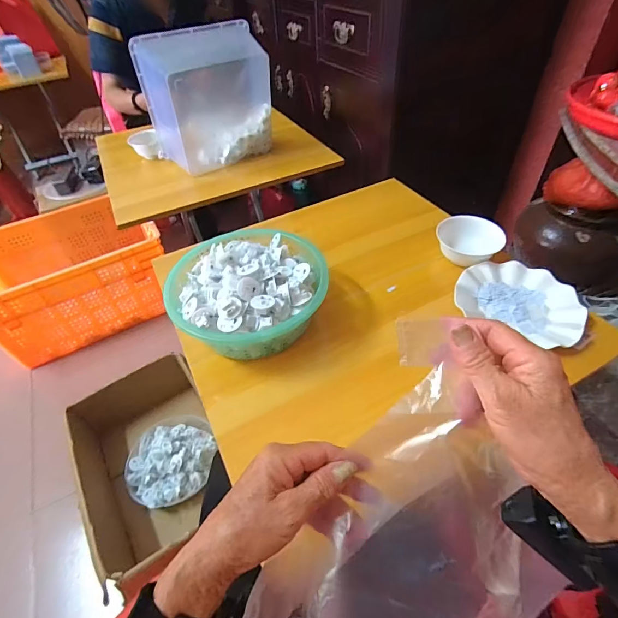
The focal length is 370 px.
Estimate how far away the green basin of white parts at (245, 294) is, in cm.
57.9
